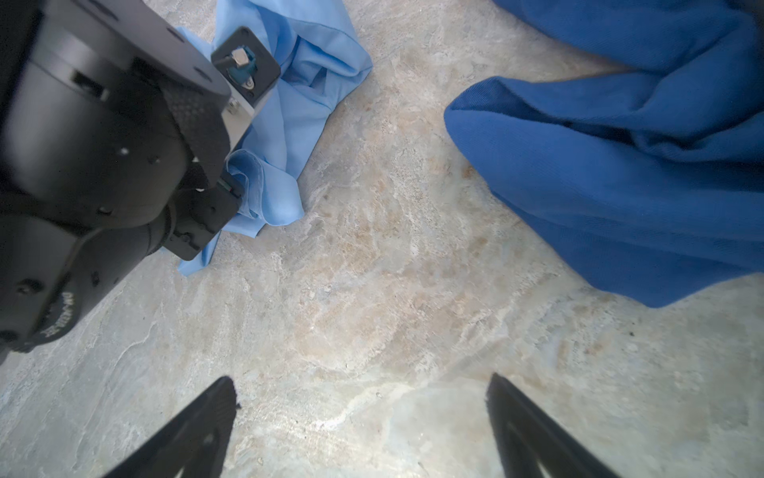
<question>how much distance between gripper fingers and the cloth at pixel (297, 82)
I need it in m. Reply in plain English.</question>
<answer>The cloth at pixel (297, 82) sits 0.264 metres from the gripper's fingertips.</answer>
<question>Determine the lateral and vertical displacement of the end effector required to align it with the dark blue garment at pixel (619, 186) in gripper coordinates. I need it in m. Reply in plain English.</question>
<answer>To center the dark blue garment at pixel (619, 186) on the tool axis, the gripper moves 0.142 metres right and 0.045 metres up.</answer>
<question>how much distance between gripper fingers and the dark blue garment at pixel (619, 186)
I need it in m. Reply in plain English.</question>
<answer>The dark blue garment at pixel (619, 186) sits 0.170 metres from the gripper's fingertips.</answer>
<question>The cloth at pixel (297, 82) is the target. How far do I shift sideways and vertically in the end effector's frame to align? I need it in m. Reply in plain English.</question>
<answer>The alignment correction needed for the cloth at pixel (297, 82) in the gripper frame is 0.063 metres left and 0.097 metres up.</answer>
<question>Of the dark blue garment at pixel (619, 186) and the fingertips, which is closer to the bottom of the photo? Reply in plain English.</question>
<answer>The fingertips are closer to the bottom edge than the dark blue garment at pixel (619, 186).</answer>
